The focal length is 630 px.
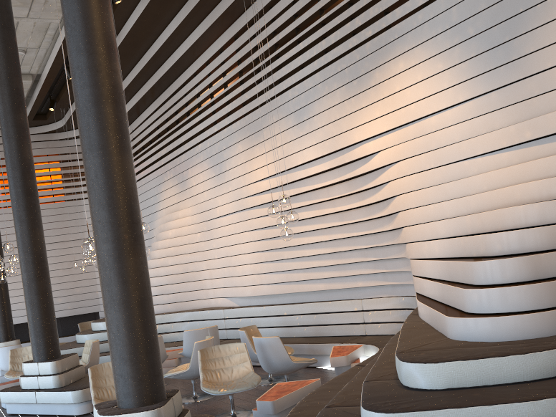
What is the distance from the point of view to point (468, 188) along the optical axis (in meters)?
6.06

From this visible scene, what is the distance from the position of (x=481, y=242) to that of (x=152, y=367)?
2.70 metres

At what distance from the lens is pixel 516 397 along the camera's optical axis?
3.41 m

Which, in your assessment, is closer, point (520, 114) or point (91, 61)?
point (91, 61)

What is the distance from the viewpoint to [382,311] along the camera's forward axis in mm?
8796

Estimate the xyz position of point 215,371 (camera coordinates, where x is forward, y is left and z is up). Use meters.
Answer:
(6.96, 0.70, -1.83)

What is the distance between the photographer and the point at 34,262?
27.6 ft

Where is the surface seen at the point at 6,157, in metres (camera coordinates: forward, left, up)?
(8.57, 3.73, 0.69)

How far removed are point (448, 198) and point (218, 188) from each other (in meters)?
5.54

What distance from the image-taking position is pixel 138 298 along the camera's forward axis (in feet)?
15.1

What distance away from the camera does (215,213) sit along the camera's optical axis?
37.1 ft

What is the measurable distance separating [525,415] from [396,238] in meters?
4.52

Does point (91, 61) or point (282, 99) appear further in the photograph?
point (282, 99)

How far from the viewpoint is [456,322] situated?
440 centimetres

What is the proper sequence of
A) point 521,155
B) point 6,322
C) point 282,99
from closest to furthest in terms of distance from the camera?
point 521,155, point 282,99, point 6,322

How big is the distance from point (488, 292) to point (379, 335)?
4.71 meters

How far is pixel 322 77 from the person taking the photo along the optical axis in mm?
8146

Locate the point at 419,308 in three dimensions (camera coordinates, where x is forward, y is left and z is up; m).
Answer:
(5.92, -1.32, -0.94)

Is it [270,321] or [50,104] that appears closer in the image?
[270,321]

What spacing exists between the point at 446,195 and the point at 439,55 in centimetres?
138

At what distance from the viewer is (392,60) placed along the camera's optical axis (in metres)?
7.02

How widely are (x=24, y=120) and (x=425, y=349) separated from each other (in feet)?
21.9

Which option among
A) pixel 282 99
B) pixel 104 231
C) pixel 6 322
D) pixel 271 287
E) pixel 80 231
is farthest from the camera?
pixel 80 231
